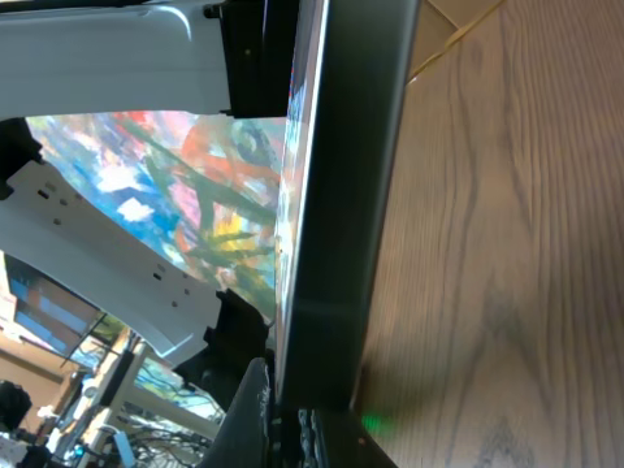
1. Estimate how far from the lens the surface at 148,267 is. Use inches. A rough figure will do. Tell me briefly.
Seen from the camera, the surface at 148,267 lies at a depth of 13 inches.
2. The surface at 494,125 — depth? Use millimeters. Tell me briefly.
The depth of the surface at 494,125 is 463 millimeters.
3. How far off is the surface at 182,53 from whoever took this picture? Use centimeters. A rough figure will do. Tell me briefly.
The camera is separated from the surface at 182,53 by 21 centimeters.
